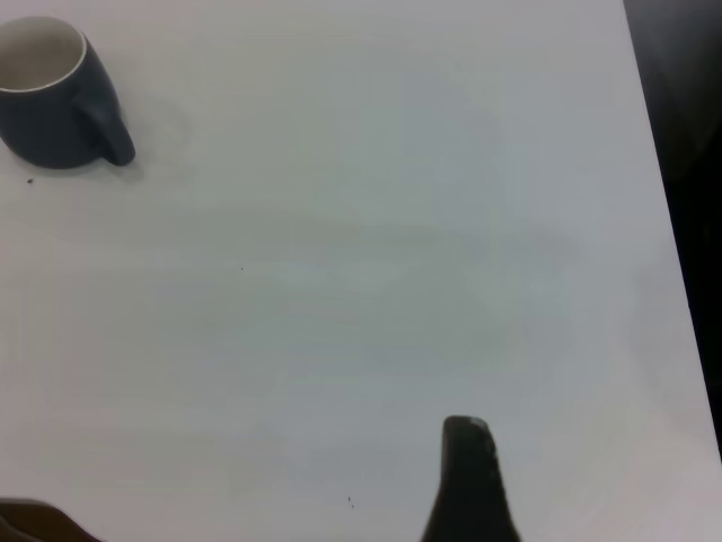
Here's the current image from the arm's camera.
Is the grey cup near (51, 97) nearer than 9.4 inches to the camera or not?
(a) No
(b) Yes

a

Find the depth of point (687, 162).
(a) 23.4 inches
(b) 38.3 inches

b

Point (642, 430) is how far from the grey cup near (51, 97)?
(a) 29.2 inches
(b) 18.7 inches

b

Camera distance of point (415, 43)?
(a) 39.5 inches
(b) 25.4 inches
(c) 61.4 inches
(d) 95.4 inches

b

